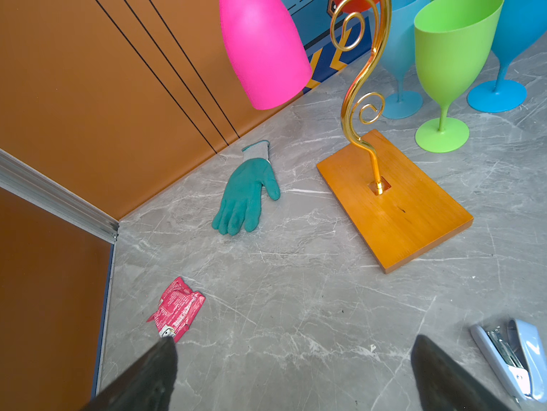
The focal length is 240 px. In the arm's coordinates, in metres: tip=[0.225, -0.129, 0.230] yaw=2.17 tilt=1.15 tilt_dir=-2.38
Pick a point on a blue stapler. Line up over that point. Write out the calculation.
Blue stapler: at (517, 360)
Where the gripper would land: (363, 388)
Offset right in the picture: about 0.139 m
Offset up in the picture: about 0.013 m
Picture right, in the arm's axes = (cos(yaw), sin(yaw)) = (cos(2.17), sin(2.17)) = (-0.564, 0.826)
Picture up, in the arm's axes = (-sin(yaw), cos(yaw)) = (-0.826, -0.564)
Move = offset right * picture right + offset up * picture up = 0.139 * (-0.564, 0.826) + 0.013 * (-0.826, -0.564) = (-0.089, 0.107) m
Goal = tip + move = (0.225, -0.129) + (-0.089, 0.107) = (0.136, -0.022) m
Length of the move = sqrt((-0.089)^2 + 0.107^2) = 0.139 m
Lined up to begin with (within 0.02 m)? 0.139 >= 0.02, so no
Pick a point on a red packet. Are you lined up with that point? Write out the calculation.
Red packet: at (180, 304)
Where the gripper would land: (363, 388)
Offset right in the picture: about -0.269 m
Offset up in the picture: about 0.113 m
Picture right, in the arm's axes = (cos(yaw), sin(yaw)) = (cos(2.17), sin(2.17)) = (-0.564, 0.826)
Picture up, in the arm's axes = (-sin(yaw), cos(yaw)) = (-0.826, -0.564)
Move = offset right * picture right + offset up * picture up = -0.269 * (-0.564, 0.826) + 0.113 * (-0.826, -0.564) = (0.058, -0.286) m
Goal = tip + move = (0.225, -0.129) + (0.058, -0.286) = (0.283, -0.415) m
Length of the move = sqrt(0.058^2 + (-0.286)^2) = 0.292 m
Lined up (within 0.02 m)? 0.292 >= 0.02, so no
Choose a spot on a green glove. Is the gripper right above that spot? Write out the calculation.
Green glove: at (239, 207)
Where the gripper would land: (363, 388)
Offset right in the picture: about -0.174 m
Offset up in the picture: about 0.264 m
Picture right, in the arm's axes = (cos(yaw), sin(yaw)) = (cos(2.17), sin(2.17)) = (-0.564, 0.826)
Picture up, in the arm's axes = (-sin(yaw), cos(yaw)) = (-0.826, -0.564)
Move = offset right * picture right + offset up * picture up = -0.174 * (-0.564, 0.826) + 0.264 * (-0.826, -0.564) = (-0.120, -0.293) m
Goal = tip + move = (0.225, -0.129) + (-0.120, -0.293) = (0.105, -0.422) m
Length of the move = sqrt((-0.120)^2 + (-0.293)^2) = 0.317 m
Lined up (within 0.02 m)? 0.317 >= 0.02, so no
